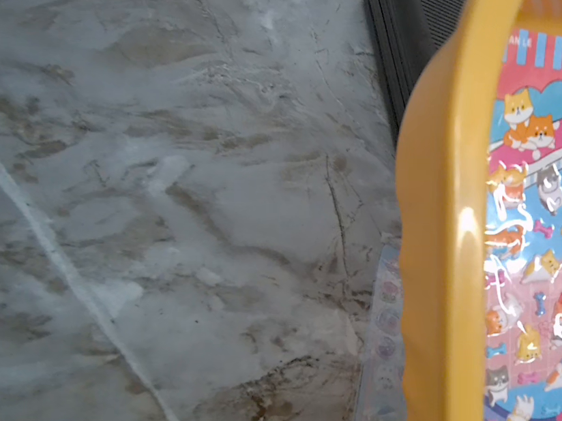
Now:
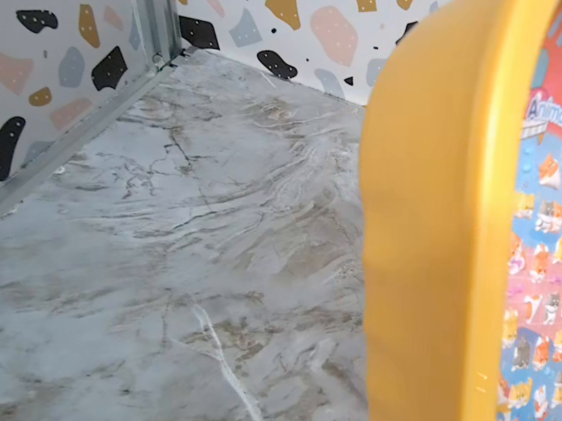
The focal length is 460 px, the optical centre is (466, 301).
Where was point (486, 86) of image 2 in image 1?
moved
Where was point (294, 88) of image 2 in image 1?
out of view
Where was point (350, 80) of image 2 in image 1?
out of view
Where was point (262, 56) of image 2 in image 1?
out of view
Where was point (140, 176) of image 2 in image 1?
out of view
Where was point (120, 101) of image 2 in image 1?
out of view
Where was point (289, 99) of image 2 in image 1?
out of view
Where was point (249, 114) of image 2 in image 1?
out of view
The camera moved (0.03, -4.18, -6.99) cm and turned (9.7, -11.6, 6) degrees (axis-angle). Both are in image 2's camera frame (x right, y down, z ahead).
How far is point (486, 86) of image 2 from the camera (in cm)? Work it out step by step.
Match in image 1: it moved, so can't triangulate
Estimated depth ≈ 6.4 cm
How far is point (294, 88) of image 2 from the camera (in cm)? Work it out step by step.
Match in image 1: out of view, so can't triangulate
Estimated depth ≈ 55.1 cm
